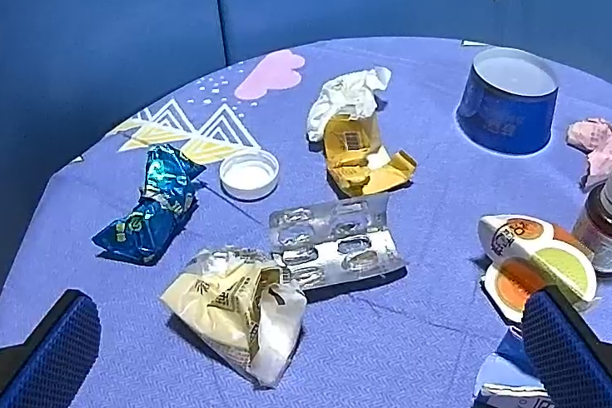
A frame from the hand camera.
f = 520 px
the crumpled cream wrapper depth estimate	24.4 cm.
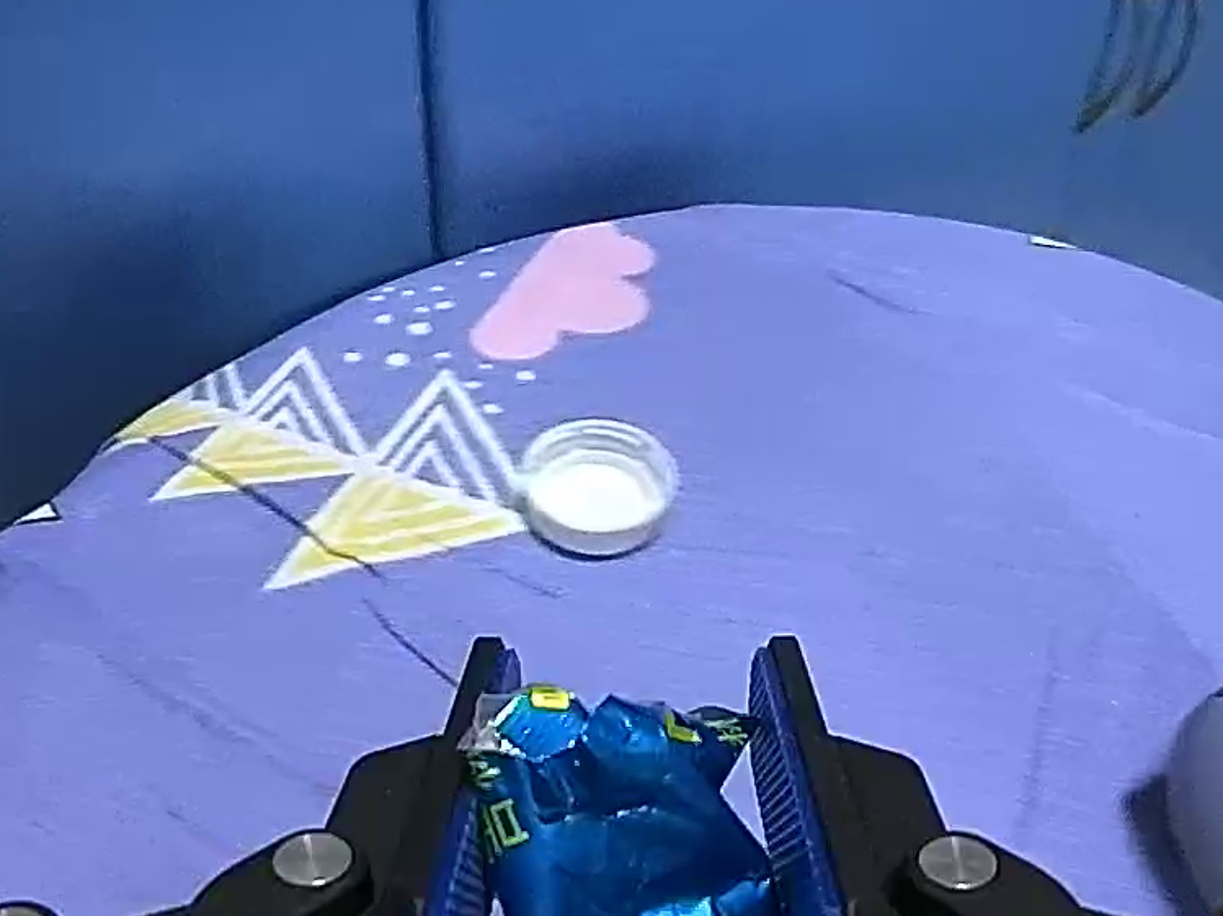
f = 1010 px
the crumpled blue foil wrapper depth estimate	8.4 cm.
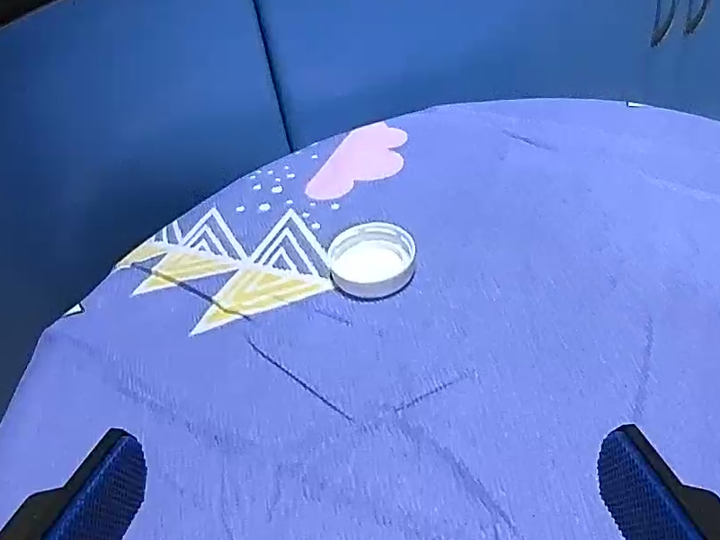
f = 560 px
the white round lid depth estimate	25.3 cm.
